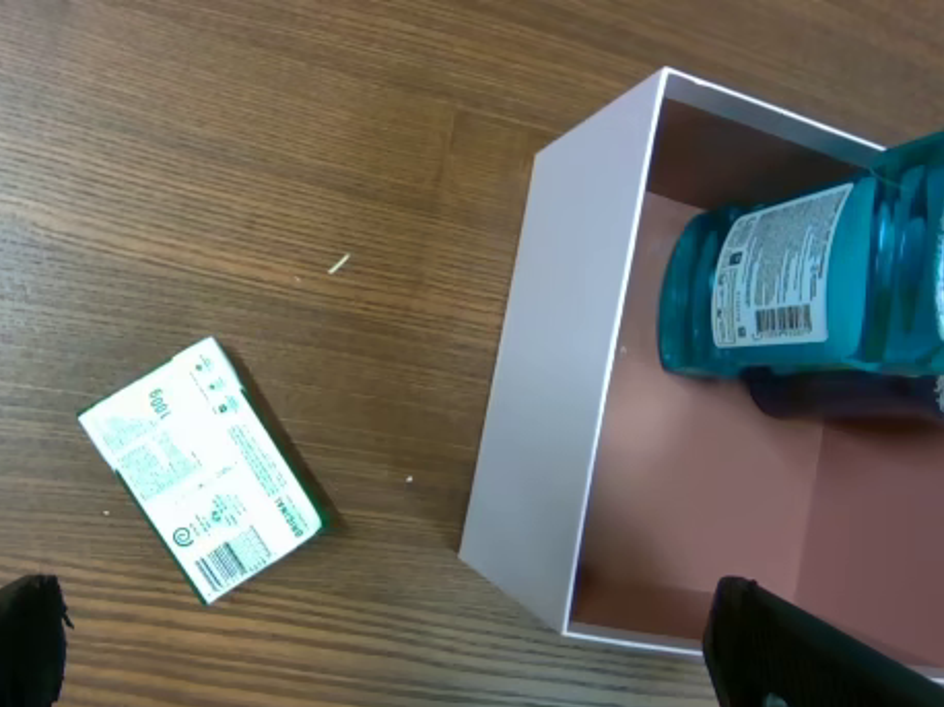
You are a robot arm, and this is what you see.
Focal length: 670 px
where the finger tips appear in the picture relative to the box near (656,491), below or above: Below.
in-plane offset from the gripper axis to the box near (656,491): Right by 13.0 cm; down by 12.2 cm.
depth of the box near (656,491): 32.3 cm.
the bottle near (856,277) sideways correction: Right by 15.7 cm.
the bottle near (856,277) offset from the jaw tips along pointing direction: 14.3 cm.
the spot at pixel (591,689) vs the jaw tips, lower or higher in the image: Lower.
